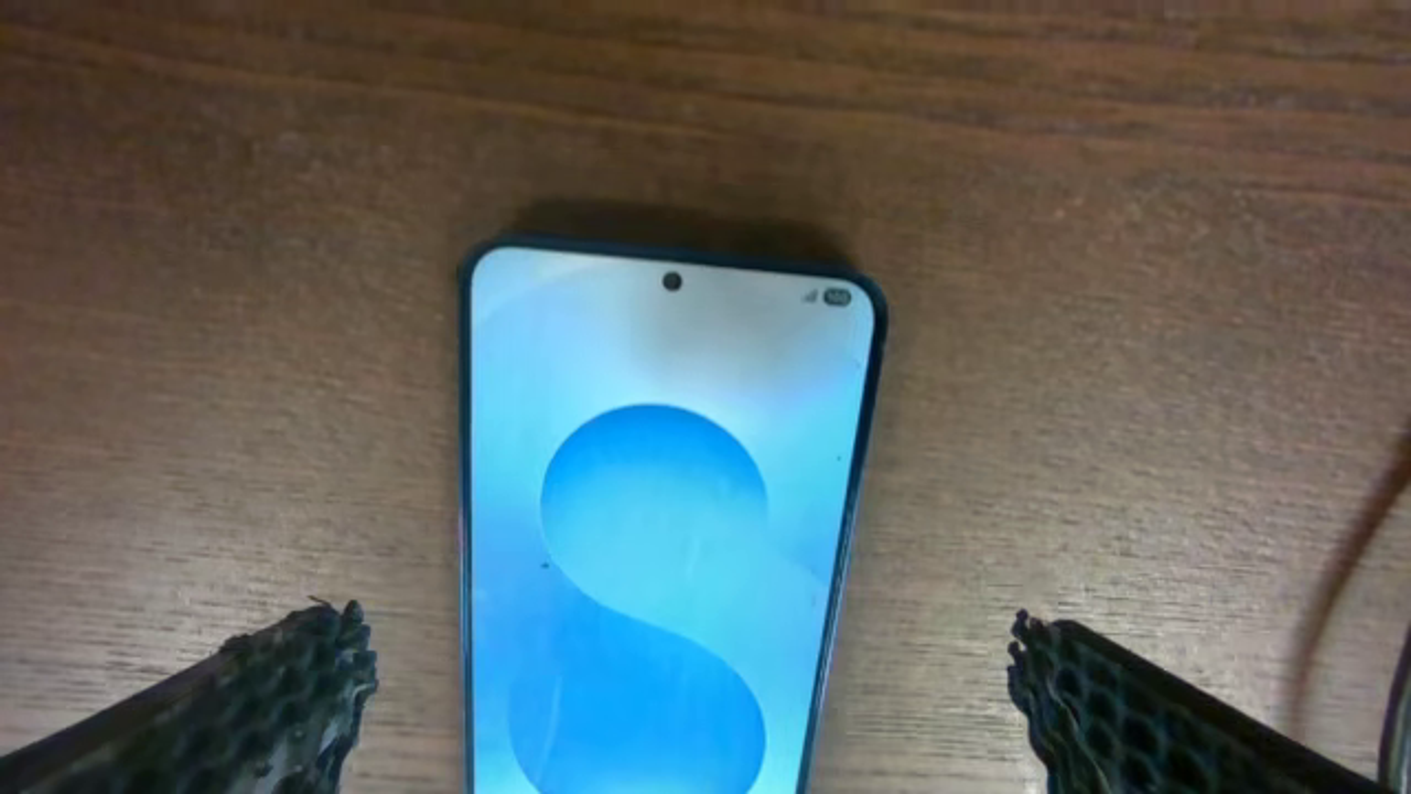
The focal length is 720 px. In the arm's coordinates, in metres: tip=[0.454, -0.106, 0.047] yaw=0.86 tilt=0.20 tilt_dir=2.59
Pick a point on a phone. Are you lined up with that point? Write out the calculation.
Phone: at (669, 371)
Going straight down, the gripper lands at: (709, 513)
Error right in the image ≈ -0.009 m
Error up in the image ≈ 0.028 m
Image right, in the arm's axes = (cos(yaw), sin(yaw)) = (cos(0.86), sin(0.86)) = (0.652, 0.758)
Image up, in the arm's axes = (-sin(yaw), cos(yaw)) = (-0.758, 0.652)
Move = error right × image right + error up × image up = -0.009 × (0.652, 0.758) + 0.028 × (-0.758, 0.652) = (-0.027, 0.011) m
Target = tip + move = (0.454, -0.106) + (-0.027, 0.011) = (0.427, -0.095) m
Distance to move = √((-0.027)² + 0.011²) = 0.029 m
Lined up (within 0.02 m)? 0.029 ≥ 0.02, so no
